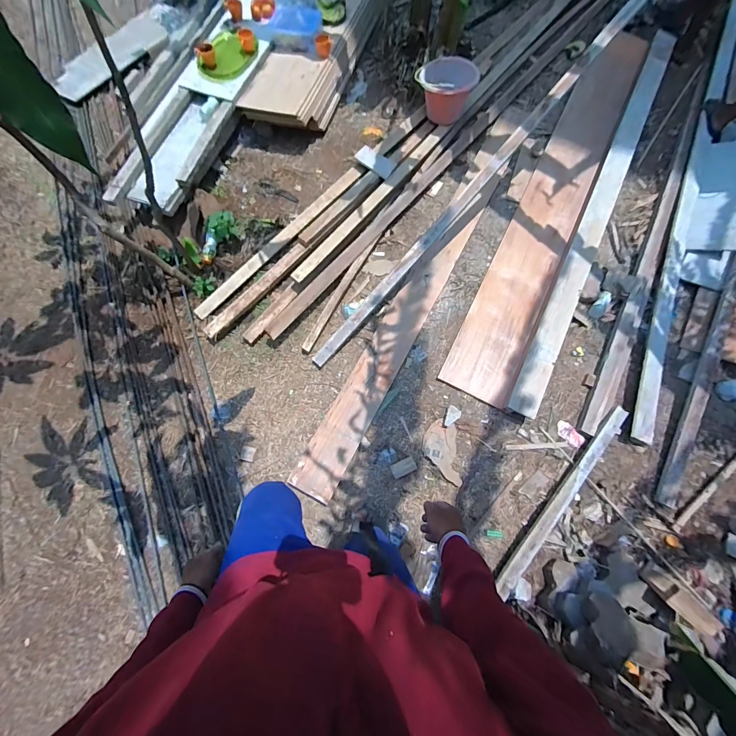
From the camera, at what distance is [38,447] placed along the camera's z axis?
1.447m

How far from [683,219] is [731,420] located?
1.003m

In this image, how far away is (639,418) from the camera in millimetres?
1403

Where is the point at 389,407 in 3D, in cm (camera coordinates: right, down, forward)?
(9.2, 16.9, 147.4)

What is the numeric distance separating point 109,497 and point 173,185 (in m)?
1.424

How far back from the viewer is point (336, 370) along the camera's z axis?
1.531 metres

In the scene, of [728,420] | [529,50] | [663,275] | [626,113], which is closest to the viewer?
[728,420]

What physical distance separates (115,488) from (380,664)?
156.1 cm

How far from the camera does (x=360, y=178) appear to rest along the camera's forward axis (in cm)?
173.1

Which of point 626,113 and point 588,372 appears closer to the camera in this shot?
point 588,372

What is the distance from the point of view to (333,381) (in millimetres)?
1519

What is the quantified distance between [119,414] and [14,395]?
510 mm

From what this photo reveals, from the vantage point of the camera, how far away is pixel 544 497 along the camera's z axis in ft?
4.383

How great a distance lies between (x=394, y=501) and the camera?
1.354 meters

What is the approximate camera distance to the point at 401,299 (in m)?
1.631

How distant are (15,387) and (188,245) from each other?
99.3 centimetres

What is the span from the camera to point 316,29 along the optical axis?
5.744 feet

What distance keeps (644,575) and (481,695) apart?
137.7 centimetres

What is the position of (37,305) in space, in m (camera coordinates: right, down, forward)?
(-1.585, -0.298, 1.638)

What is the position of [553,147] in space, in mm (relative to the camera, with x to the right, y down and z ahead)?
(1044, -1240, 1924)

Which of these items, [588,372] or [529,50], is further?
[529,50]

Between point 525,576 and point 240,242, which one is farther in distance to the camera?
point 240,242

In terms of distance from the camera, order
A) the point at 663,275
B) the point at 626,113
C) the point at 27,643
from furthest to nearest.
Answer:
the point at 626,113 > the point at 663,275 > the point at 27,643
